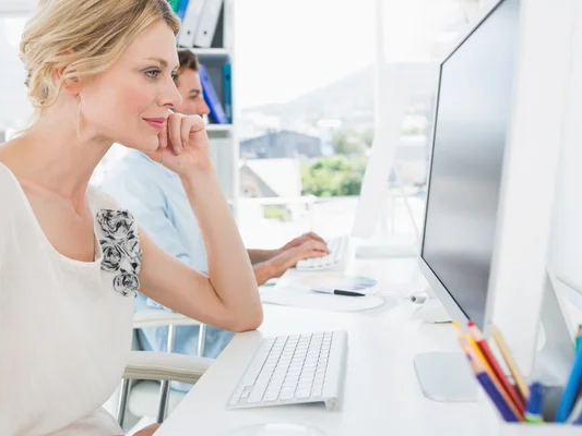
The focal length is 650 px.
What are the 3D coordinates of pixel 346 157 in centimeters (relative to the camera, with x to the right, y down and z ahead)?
(33, -36, 379)

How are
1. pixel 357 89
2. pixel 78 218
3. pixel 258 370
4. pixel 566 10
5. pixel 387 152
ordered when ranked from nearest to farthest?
pixel 566 10 < pixel 258 370 < pixel 78 218 < pixel 387 152 < pixel 357 89

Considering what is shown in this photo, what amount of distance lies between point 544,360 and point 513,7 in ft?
1.32

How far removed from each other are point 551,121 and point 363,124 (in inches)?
130

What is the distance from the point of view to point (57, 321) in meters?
0.95

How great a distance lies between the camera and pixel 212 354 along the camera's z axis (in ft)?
5.95

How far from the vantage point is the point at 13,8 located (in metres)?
3.18

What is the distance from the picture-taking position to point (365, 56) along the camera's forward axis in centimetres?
367

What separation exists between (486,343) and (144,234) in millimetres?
875

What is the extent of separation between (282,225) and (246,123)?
0.64 metres

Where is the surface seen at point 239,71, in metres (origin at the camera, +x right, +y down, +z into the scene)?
(-0.29, -0.84, 3.71)

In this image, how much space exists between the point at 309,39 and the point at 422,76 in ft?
3.64

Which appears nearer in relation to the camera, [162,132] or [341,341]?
[341,341]

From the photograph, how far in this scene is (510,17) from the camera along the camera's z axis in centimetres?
60

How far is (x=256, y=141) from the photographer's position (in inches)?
153

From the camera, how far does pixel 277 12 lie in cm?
370

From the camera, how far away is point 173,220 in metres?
1.99

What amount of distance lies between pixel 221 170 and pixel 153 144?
5.96 ft

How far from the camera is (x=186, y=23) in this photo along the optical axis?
2770mm

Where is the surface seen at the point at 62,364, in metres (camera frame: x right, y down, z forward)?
(-0.34, 0.22, 0.96)

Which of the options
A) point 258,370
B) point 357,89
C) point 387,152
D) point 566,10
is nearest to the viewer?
point 566,10

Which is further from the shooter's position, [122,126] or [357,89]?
[357,89]

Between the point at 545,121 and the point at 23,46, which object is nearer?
the point at 545,121
